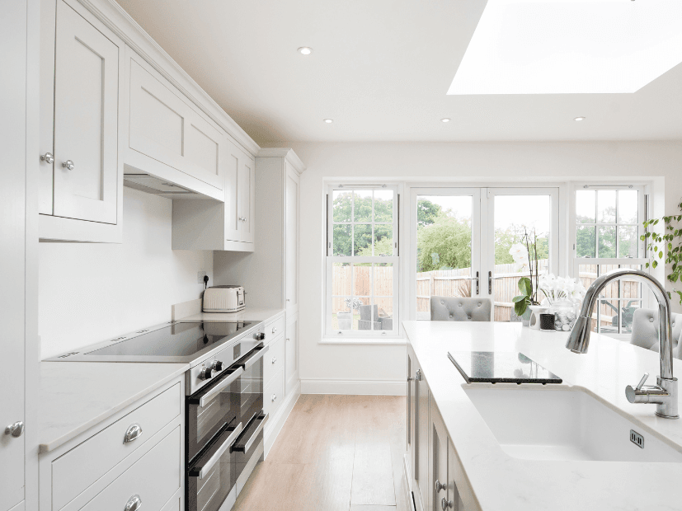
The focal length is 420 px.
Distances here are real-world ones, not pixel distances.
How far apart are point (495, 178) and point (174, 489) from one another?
3.61 m

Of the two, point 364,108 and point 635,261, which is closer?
point 364,108

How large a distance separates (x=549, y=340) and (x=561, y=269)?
8.03ft

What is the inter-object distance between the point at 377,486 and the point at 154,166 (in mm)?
2037

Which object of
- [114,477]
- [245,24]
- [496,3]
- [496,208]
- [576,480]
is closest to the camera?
[576,480]

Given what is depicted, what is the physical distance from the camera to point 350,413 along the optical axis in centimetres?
352

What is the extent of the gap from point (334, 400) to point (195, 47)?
301cm

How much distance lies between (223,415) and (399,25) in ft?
6.67

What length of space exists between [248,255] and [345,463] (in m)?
1.79

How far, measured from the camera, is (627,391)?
936mm

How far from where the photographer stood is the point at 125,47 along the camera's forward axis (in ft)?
5.56

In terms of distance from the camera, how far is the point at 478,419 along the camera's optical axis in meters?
0.97

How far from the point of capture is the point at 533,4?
2.41 meters

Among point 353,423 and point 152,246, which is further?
point 353,423

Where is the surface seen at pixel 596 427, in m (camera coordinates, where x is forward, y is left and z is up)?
(1.15, -0.72, -0.48)

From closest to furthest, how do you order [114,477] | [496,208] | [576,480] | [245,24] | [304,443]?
[576,480]
[114,477]
[245,24]
[304,443]
[496,208]

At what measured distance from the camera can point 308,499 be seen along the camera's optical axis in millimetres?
2235

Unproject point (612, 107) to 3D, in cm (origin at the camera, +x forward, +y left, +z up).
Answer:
(303, -201, 109)

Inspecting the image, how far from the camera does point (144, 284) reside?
250cm

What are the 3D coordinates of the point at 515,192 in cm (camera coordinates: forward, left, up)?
(421, -178, 64)

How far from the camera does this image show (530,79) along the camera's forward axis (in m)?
2.86

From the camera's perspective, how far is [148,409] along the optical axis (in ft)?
4.49

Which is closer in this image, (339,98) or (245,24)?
(245,24)
